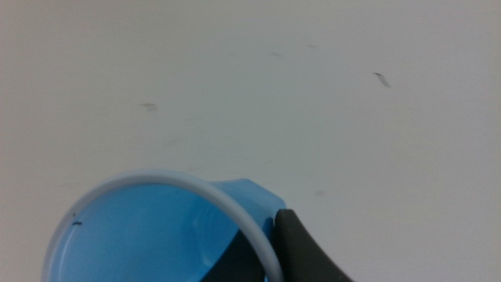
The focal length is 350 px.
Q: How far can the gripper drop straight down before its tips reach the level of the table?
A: Approximately 0.210m.
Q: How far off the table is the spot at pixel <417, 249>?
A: Approximately 0.000m.
